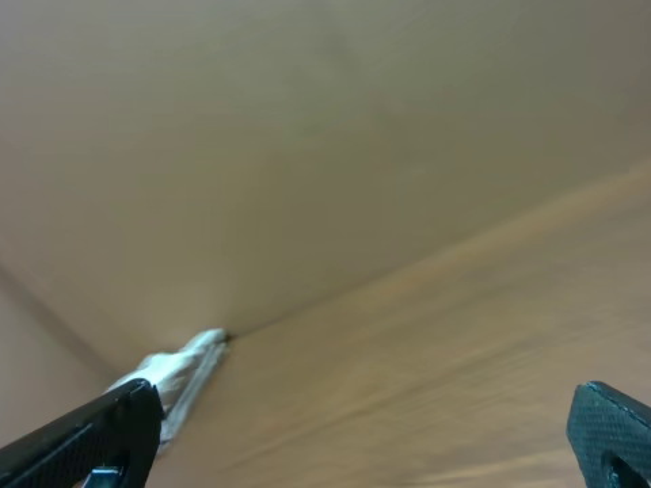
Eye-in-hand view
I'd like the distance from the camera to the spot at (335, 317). 66.3 centimetres
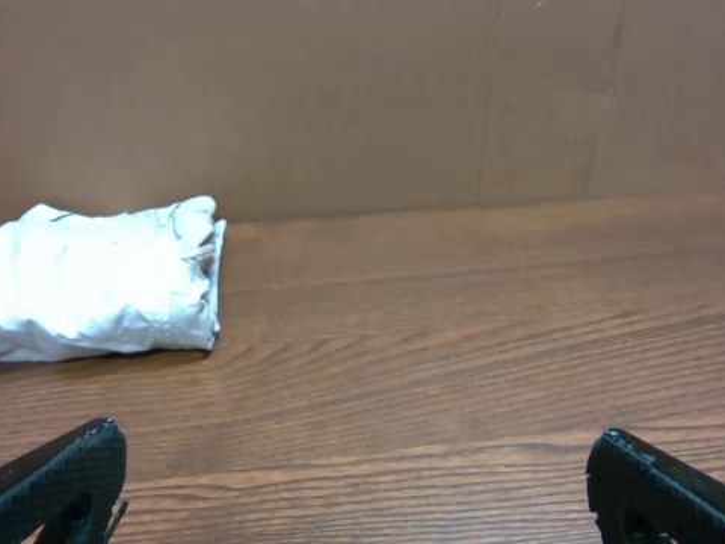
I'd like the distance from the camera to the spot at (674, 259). 50.0 centimetres
